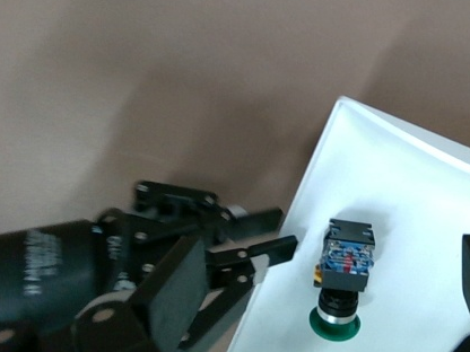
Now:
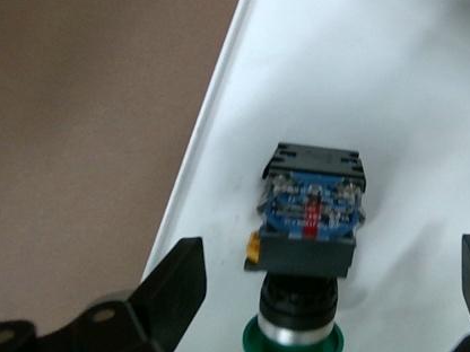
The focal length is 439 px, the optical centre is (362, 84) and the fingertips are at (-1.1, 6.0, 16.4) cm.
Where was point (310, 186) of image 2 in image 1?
[348, 247]
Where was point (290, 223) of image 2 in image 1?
[337, 265]
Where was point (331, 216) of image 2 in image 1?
[357, 262]
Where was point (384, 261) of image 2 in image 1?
[382, 284]
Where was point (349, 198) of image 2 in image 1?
[366, 253]
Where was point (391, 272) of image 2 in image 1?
[386, 290]
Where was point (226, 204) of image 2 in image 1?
[301, 250]
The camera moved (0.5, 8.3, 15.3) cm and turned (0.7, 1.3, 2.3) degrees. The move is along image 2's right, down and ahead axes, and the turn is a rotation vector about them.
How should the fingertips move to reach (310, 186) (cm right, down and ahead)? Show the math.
Match in image 1: (348, 247)
Lens distortion: small
With the camera's turn undone = (348, 247) rotated by (-0.7, -1.3, -2.3) degrees = (345, 254)
Disparity in y = 254 − 186 = 68 px
Pixels from centre = 254 − 84 = 170 px
Depth = (focal length × move down − pixels from centre × move ahead) ÷ disparity = (439 × 8.3 − 170 × 15.3) ÷ 68 = (3643.7 − 2601) ÷ 68 = 1042.7 ÷ 68 = 15.3 cm
Right of the camera = (x − centre x) × depth ÷ focal length = (310 − 362) × 15.3 ÷ 439 = -1.8 cm
Down from the camera = (y − centre y) × depth ÷ focal length = (186 − 84) × 15.3 ÷ 439 = 3.6 cm
From the fingertips = (right, down, depth) − fingertips = (-1.8, 3.6, 15.3) − (-1.1, 6.0, 16.4) = (-0.7, -2.4, -1.1) cm
Would the fingertips close on that exact spot? no
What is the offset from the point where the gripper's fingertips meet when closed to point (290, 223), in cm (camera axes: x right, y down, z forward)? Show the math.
Match in image 1: (337, 265)
Lens distortion: small
With the camera's turn undone = (337, 265) rotated by (-0.7, -1.3, -2.3) degrees = (334, 273)
Disparity in y = 273 − 223 = 50 px
Pixels from centre = 273 − 84 = 189 px
Depth = (focal length × move down − pixels from centre × move ahead) ÷ disparity = (439 × 8.3 − 189 × 15.3) ÷ 50 = (3643.7 − 2891.7) ÷ 50 = 752 ÷ 50 = 15.0 cm
Right of the camera = (x − centre x) × depth ÷ focal length = (290 − 362) × 15.0 ÷ 439 = -2.5 cm
Down from the camera = (y − centre y) × depth ÷ focal length = (223 − 84) × 15.0 ÷ 439 = 4.7 cm
From the fingertips = (right, down, depth) − fingertips = (-2.5, 4.7, 15.0) − (-1.1, 6.0, 16.4) = (-1.4, -1.3, -1.4) cm
Would the fingertips close on that exact spot? maybe
